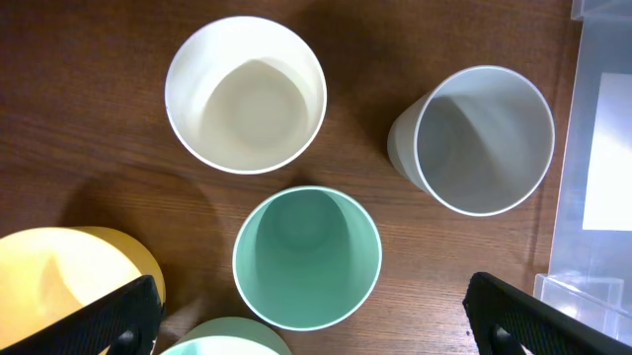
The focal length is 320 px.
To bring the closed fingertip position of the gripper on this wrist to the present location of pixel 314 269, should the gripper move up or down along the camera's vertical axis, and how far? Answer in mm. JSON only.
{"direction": "down", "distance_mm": 32}

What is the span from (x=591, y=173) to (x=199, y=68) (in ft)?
0.995

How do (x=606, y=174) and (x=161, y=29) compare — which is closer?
(x=161, y=29)

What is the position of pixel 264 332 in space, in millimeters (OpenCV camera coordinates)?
(-39, 113, 234)

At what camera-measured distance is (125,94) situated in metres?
0.232

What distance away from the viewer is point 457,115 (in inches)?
9.15

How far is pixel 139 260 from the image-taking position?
215 mm

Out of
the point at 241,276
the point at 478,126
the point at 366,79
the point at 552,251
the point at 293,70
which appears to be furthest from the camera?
the point at 552,251

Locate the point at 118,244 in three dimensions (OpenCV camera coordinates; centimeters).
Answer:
(-13.1, 4.3, 21.0)

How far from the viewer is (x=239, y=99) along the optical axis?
0.234 meters

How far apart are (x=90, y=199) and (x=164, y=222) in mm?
57

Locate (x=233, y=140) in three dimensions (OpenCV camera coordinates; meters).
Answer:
(-0.059, -0.027, 0.226)

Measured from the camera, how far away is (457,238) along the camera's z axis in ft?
0.846

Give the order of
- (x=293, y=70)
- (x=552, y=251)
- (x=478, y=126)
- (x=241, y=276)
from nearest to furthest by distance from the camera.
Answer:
1. (x=241, y=276)
2. (x=293, y=70)
3. (x=478, y=126)
4. (x=552, y=251)

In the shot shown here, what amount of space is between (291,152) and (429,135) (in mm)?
125

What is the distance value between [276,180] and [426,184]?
11.8 centimetres

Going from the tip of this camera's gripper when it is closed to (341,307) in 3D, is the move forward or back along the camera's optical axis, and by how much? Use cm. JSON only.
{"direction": "forward", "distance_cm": 8.0}

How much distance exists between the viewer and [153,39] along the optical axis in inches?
9.05

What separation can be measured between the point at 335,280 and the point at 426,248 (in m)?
0.094

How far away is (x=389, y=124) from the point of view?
0.805 feet

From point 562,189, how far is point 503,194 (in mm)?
123

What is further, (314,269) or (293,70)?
(314,269)

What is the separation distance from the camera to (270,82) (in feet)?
0.768

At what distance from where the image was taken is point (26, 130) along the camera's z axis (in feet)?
0.756

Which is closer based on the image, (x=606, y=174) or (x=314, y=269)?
(x=314, y=269)

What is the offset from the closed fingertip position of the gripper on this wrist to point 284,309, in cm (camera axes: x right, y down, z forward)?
(-1.7, 4.0, 8.5)

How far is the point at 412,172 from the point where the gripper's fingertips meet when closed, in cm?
10.9
